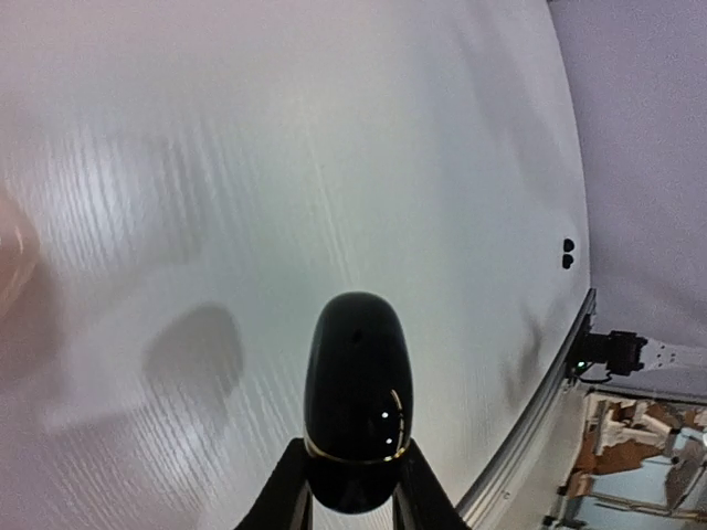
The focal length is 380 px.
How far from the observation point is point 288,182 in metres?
0.183

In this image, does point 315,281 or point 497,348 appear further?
point 497,348

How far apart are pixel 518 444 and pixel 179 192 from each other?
20.66 inches

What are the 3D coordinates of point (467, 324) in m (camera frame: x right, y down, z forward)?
(0.103, 0.056, 0.315)

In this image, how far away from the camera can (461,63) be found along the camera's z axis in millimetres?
304

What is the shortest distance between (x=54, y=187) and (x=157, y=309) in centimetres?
6.4

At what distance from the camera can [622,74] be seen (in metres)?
0.616

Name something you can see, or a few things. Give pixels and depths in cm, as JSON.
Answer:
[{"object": "black case", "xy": [357, 387], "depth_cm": 7.2}]

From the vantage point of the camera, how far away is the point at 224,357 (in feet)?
0.529

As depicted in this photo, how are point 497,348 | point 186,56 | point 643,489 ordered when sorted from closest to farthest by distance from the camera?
point 186,56 → point 497,348 → point 643,489

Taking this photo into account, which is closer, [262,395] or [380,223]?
[262,395]

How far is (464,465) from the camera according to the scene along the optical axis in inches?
13.28

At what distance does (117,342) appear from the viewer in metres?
0.127

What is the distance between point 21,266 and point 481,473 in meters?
0.454

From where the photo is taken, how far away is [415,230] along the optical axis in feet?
0.843

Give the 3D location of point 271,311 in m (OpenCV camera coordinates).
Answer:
(-0.038, 0.025, 0.178)

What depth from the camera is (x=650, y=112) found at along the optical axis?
601 millimetres

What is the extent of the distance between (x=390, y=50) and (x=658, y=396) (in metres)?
1.073
